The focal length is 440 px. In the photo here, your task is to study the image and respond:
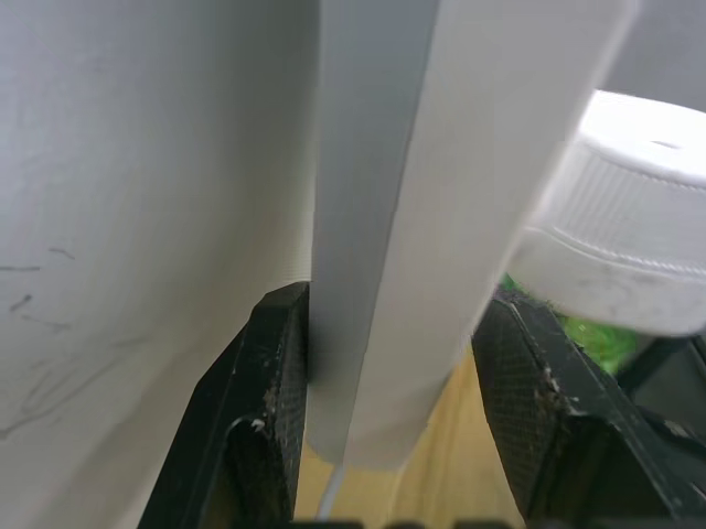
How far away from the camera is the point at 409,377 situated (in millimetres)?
78

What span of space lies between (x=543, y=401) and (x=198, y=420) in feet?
0.16

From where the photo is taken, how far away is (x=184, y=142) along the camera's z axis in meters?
0.07

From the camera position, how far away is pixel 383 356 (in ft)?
0.24

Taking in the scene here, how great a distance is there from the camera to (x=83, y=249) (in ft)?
0.22

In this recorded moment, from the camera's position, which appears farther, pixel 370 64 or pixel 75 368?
pixel 75 368

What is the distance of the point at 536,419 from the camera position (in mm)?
63

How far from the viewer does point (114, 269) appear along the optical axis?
7.4cm

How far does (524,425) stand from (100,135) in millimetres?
77

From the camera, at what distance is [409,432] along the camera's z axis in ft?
0.30

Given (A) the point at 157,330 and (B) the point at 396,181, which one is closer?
(B) the point at 396,181

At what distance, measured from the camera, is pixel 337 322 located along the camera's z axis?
7.3 cm

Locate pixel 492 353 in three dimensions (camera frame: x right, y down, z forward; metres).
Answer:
(0.026, 0.017, 0.080)

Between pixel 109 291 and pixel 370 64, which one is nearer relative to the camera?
pixel 370 64

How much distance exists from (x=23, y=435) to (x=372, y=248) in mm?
70

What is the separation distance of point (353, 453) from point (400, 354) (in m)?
0.04

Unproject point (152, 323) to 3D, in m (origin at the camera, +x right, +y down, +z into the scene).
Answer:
(-0.041, 0.013, 0.089)

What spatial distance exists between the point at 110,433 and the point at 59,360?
0.03 metres

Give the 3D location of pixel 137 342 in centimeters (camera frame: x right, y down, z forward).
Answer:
(-4.3, 1.6, 8.7)

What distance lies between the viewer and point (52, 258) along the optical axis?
0.06 metres

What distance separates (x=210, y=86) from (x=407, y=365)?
0.06 meters
